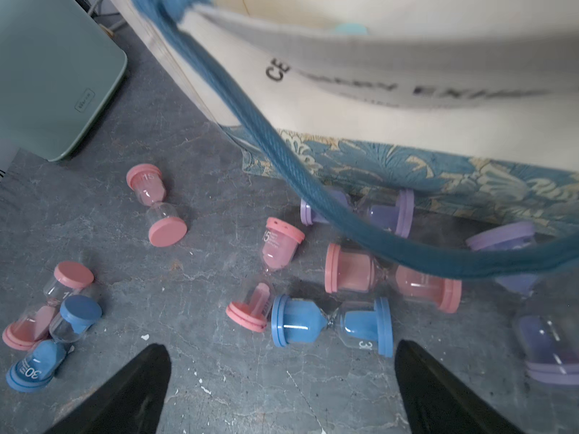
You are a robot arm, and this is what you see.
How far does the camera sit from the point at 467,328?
about 8.3 inches
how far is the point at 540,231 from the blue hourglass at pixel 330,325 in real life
about 7.8 inches
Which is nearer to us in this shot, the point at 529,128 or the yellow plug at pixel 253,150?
no yellow plug visible
